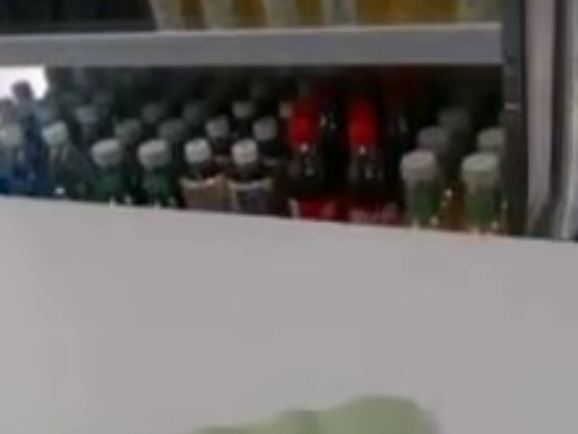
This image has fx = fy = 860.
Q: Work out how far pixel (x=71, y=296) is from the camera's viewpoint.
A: The camera sees pixel (x=71, y=296) at a depth of 36.6 centimeters.
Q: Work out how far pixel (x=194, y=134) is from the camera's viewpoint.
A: The camera sees pixel (x=194, y=134) at a depth of 115.6 centimeters.
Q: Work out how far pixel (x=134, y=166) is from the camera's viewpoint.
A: The camera sees pixel (x=134, y=166) at a depth of 117.2 centimeters.
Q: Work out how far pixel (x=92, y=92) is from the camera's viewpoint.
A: The camera sees pixel (x=92, y=92) at a depth of 129.9 centimeters.
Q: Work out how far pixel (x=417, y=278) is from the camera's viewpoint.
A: The camera sees pixel (x=417, y=278) at a depth of 33.0 centimeters.
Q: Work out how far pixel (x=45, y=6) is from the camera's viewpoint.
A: The camera sees pixel (x=45, y=6) at a depth of 109.8 centimeters.
